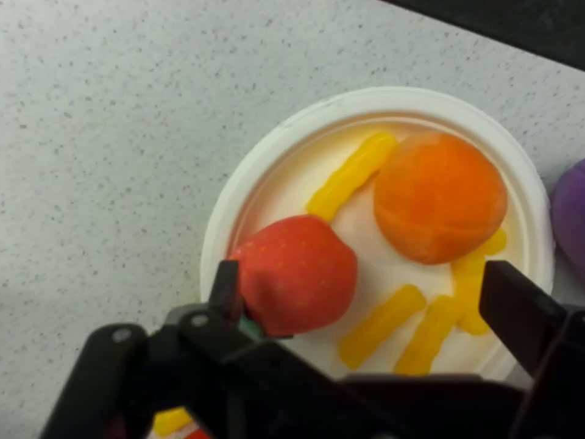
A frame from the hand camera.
what depth is the point at 397,356 at
Give it in millimeters. Reply in plain English.
That's 237 mm.
Say how far the white plate @ 244,182 is from the orange toy @ 440,199. Give it in millimeters. Reply in plain English.
It's about 83 mm.
Can you tell how far the white plate @ 244,182 is from the camera (millimeters)? Reply in plain English.
201 mm, roughly.
what depth is the red strawberry-like toy @ 300,277 at
Give it in millimeters. Reply in plain English.
Depth: 178 mm.
Which object lies further away from the lens, the point at 24,29 or the point at 141,313? Reply in plain English.
It's the point at 141,313.
